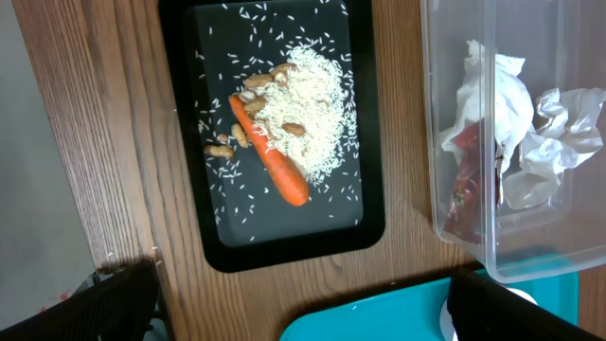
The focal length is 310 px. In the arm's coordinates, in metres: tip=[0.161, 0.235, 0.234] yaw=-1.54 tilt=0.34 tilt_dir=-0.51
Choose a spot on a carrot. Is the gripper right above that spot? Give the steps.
Carrot: at (289, 181)
Spot straight below the gripper: (262, 166)
Gap right in the picture ≈ 0.025 m
Gap up in the picture ≈ -0.012 m
Picture right, in the arm's axes = (cos(yaw), sin(yaw)) = (cos(-1.54), sin(-1.54)) = (0.031, -1.000)
Picture up, in the arm's axes = (-sin(yaw), cos(yaw)) = (1.000, 0.031)
Move = gap right × picture right + gap up × picture up = 0.025 × (0.031, -1.000) + (-0.012) × (1.000, 0.031) = (-0.011, -0.025) m
Goal = tip + move = (0.161, 0.235) + (-0.011, -0.025) = (0.150, 0.210) m
Length of the move = √((-0.011)² + (-0.025)²) = 0.027 m
Lined up (within 0.02 m)? 0.027 ≥ 0.02, so no
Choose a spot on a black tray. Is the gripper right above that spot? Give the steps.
Black tray: at (287, 233)
Spot straight below the gripper: (262, 166)
Gap right in the picture ≈ 0.027 m
Gap up in the picture ≈ -0.076 m
Picture right, in the arm's axes = (cos(yaw), sin(yaw)) = (cos(-1.54), sin(-1.54)) = (0.031, -1.000)
Picture up, in the arm's axes = (-sin(yaw), cos(yaw)) = (1.000, 0.031)
Move = gap right × picture right + gap up × picture up = 0.027 × (0.031, -1.000) + (-0.076) × (1.000, 0.031) = (-0.075, -0.029) m
Goal = tip + move = (0.161, 0.235) + (-0.075, -0.029) = (0.086, 0.206) m
Length of the move = √((-0.075)² + (-0.029)²) = 0.080 m
Lined up (within 0.02 m)? 0.080 ≥ 0.02, so no
